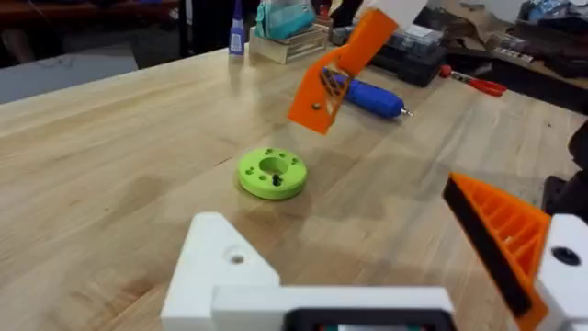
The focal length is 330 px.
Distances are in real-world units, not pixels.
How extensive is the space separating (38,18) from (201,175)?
46.26 inches

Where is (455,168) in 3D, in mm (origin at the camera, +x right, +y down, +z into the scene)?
(258, 0, 527)

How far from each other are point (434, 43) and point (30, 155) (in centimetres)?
78.5

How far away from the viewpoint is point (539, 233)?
118mm

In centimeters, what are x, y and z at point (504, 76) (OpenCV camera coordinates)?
(93.7, -40.4, 146.7)

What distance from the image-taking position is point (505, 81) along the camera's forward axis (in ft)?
4.655

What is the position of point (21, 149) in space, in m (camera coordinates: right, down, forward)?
(-0.338, -0.024, 0.419)

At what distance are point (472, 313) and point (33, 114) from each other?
610mm

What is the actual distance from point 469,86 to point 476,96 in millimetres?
57

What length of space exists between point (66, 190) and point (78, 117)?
0.164 m

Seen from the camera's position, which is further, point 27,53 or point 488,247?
point 27,53

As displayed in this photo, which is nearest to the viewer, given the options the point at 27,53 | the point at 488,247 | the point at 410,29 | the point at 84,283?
the point at 488,247

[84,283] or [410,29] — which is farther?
[410,29]

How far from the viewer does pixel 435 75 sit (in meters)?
0.857

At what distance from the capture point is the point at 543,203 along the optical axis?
1.571ft

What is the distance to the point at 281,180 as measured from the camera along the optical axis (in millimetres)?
408

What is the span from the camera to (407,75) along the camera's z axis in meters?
0.784

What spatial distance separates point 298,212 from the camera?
39.8 cm

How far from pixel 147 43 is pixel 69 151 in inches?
95.43

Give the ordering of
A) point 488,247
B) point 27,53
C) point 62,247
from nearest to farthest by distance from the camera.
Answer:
point 488,247, point 62,247, point 27,53

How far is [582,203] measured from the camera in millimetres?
404

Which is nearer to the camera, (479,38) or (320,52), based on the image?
(320,52)

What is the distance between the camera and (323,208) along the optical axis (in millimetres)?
411
